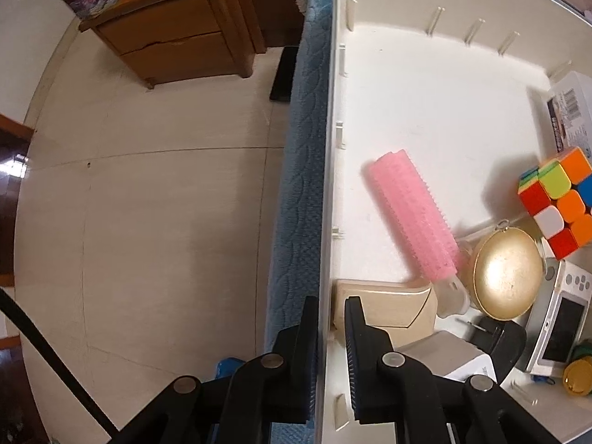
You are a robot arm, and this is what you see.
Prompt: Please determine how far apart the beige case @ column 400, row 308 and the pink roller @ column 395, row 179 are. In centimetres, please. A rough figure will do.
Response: 8cm

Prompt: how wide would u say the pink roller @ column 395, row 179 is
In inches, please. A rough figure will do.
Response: 1in

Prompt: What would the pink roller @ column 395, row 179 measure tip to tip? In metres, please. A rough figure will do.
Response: 0.08m

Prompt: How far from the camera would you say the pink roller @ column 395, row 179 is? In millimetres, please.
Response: 163mm

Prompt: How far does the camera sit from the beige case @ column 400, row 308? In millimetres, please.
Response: 155mm

